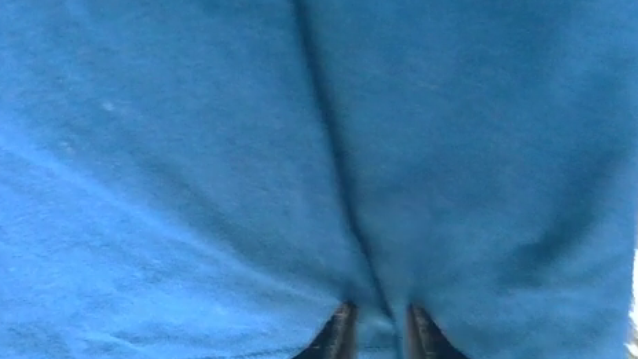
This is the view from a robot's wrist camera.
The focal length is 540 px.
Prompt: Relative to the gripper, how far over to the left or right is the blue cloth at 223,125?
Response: With respect to the gripper tips, the lateral displacement of the blue cloth at 223,125 is 34 millimetres left.

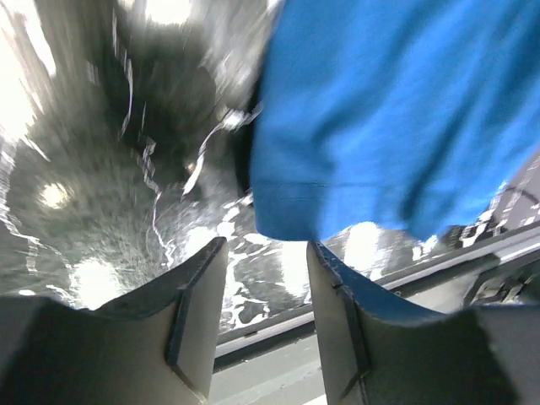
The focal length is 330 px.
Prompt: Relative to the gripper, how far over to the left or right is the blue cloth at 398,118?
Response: With respect to the gripper tips, the lateral displacement of the blue cloth at 398,118 is 67 millimetres right.

